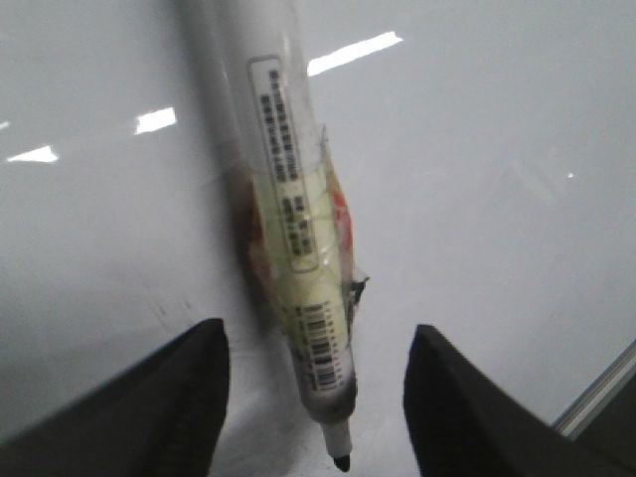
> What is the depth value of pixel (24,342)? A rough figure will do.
0.12 m
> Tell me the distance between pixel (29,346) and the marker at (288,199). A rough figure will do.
0.07 m
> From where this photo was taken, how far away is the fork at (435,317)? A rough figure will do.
There isn't a fork in this view.
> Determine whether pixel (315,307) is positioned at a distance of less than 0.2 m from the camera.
yes
